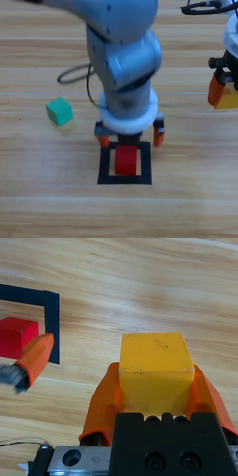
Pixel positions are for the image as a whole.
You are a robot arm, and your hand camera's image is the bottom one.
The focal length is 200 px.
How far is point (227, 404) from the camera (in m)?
0.321
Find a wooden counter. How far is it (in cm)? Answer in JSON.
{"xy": [210, 293], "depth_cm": 24.8}
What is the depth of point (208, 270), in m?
0.237
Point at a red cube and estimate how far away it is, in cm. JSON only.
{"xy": [10, 336], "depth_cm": 23.6}
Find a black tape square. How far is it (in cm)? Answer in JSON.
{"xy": [52, 318], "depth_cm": 26.6}
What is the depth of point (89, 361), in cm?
29.2
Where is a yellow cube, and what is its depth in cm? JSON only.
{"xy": [155, 365], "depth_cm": 12.1}
